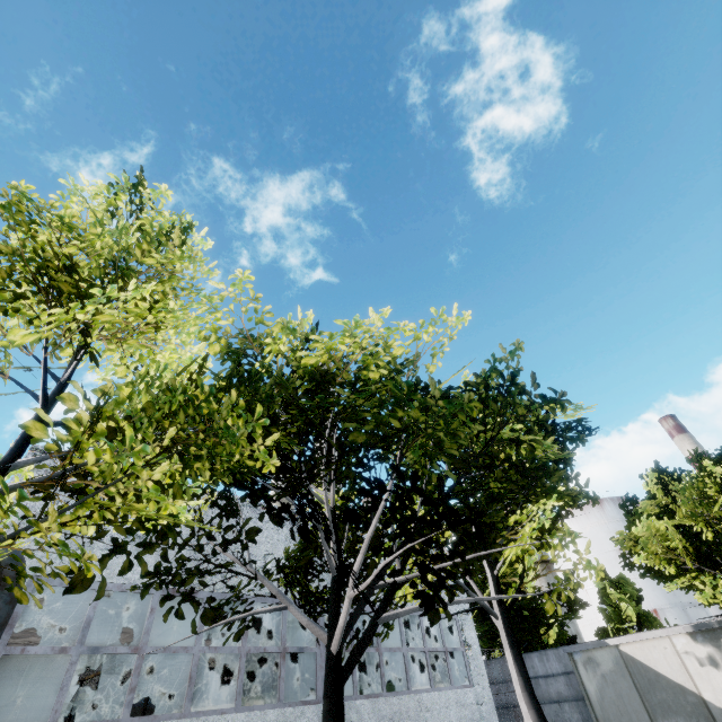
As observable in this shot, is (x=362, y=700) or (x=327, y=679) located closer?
(x=327, y=679)

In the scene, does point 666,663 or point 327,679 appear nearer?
point 327,679

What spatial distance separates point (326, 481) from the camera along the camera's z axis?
17.6 ft

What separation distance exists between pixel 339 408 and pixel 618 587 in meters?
28.4

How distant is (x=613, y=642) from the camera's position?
1303cm

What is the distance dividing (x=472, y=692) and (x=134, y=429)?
17835 millimetres

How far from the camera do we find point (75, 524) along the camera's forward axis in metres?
3.87

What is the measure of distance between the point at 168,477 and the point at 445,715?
15.7 meters

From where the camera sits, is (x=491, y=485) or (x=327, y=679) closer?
(x=327, y=679)

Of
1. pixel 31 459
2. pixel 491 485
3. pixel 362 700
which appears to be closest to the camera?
pixel 31 459

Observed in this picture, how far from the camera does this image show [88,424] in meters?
3.47

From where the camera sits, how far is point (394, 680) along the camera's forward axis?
18219mm

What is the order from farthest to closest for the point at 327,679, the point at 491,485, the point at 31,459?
the point at 491,485 → the point at 327,679 → the point at 31,459

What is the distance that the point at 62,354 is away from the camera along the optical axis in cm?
553

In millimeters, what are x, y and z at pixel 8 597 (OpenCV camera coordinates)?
(-5772, 3869, 5910)

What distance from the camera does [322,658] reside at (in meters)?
11.1

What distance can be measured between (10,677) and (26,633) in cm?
828

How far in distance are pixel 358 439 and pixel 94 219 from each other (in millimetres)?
5446

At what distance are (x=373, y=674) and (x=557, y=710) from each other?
8708mm

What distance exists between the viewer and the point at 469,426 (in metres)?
7.75

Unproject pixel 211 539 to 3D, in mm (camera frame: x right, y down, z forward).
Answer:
(-2483, 2970, 5996)

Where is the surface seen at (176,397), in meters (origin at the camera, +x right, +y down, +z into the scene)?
(-1.92, 0.38, 3.75)

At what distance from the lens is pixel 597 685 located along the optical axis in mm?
12906
